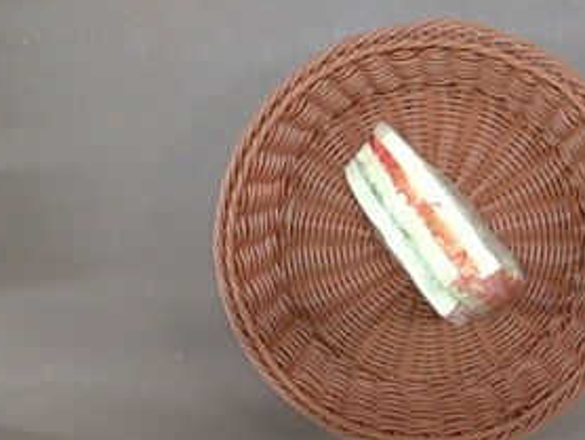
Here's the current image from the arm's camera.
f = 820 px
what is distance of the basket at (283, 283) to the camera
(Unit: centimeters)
59.6 cm
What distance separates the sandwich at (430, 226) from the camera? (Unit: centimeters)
49.7 cm
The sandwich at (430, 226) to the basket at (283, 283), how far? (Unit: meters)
0.146 m
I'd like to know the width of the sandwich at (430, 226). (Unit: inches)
2.1 in
